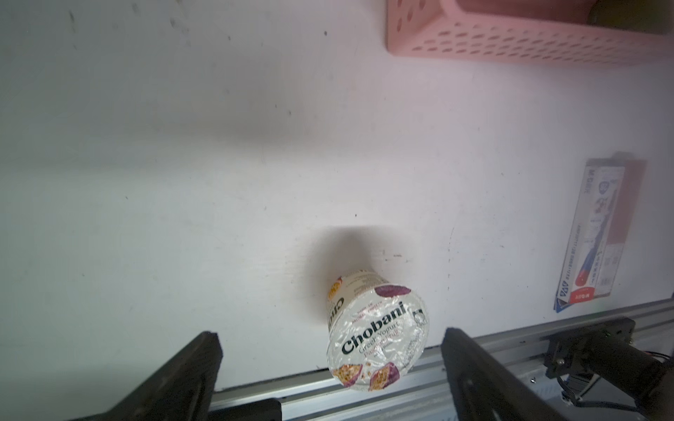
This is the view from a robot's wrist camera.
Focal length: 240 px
do i go right to grab the yogurt cup? (Y/N) -> Y
How far forward, along the gripper's axis, is the yogurt cup from the tips of the jaws? -> ~69 mm
camera view, up or down, to get the fingers pointed at the yogurt cup -> Down
